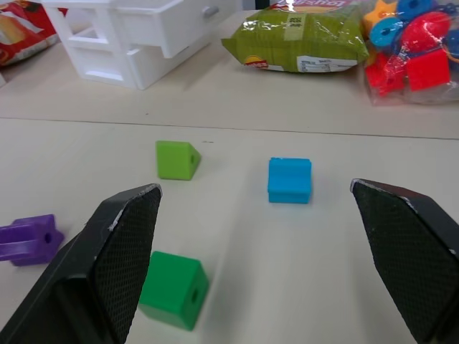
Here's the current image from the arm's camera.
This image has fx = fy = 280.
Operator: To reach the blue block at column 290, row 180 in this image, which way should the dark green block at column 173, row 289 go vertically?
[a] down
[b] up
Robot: b
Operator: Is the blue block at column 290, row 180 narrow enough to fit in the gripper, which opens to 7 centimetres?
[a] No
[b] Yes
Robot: b
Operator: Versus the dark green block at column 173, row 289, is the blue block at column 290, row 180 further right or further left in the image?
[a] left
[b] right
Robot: b
